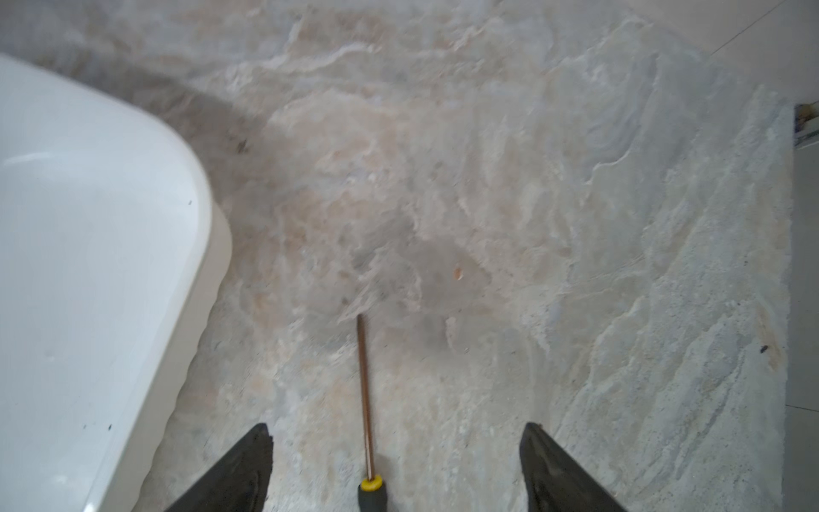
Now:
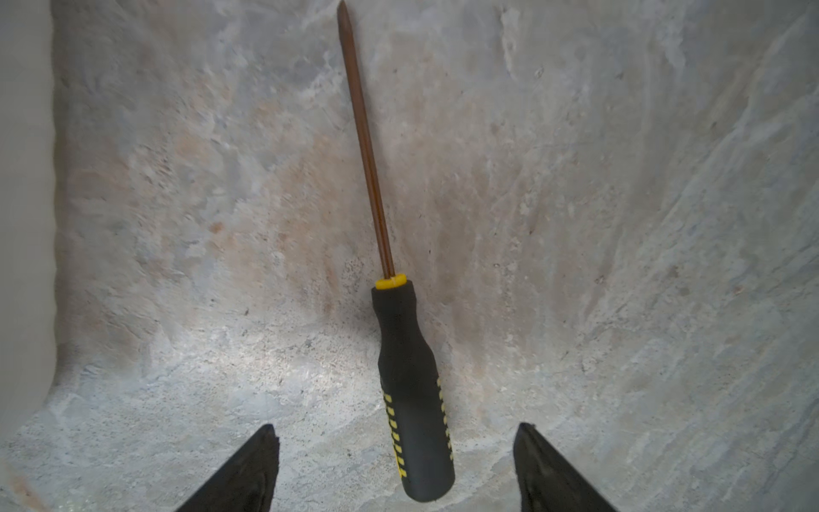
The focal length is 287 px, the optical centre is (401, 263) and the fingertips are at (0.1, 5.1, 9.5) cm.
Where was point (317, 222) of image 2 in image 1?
[327, 434]
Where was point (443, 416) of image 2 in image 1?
out of view
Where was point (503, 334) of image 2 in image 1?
out of view
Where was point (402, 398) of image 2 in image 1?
out of view
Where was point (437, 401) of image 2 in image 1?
out of view
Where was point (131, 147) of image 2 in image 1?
[223, 383]
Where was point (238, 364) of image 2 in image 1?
out of view
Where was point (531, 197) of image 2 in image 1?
[466, 422]
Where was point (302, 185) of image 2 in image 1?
[322, 409]
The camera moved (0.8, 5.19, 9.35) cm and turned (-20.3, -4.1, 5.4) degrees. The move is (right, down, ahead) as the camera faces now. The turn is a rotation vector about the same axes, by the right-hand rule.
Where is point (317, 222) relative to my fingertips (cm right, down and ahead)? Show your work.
In image 1: (327, 434)
Lens distortion: small, but non-square pixels can throw off triangulation
Depth ≈ 12.1 cm
Right of the camera = (x - centre x) · depth / focal length = (317 - 401) · 12.1 / 287 = -3.5 cm
Down from the camera = (y - centre y) · depth / focal length = (222 - 263) · 12.1 / 287 = -1.7 cm
Offset = (right, down, depth) - fingertips = (-3.5, -1.7, 12.1) - (0.1, 5.1, 9.5) = (-3.6, -6.8, 2.6) cm
Between the fingers? no
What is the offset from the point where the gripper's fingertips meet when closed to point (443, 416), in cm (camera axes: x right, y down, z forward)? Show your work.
In image 1: out of view, so can't triangulate
Depth ≈ 12.1 cm
Right of the camera ≈ 1.8 cm
Down from the camera ≈ 6.0 cm
Offset = (right, down, depth) - fingertips = (1.8, 6.0, 12.1) - (0.1, 5.1, 9.5) = (1.7, 0.9, 2.6) cm
Between the fingers? no
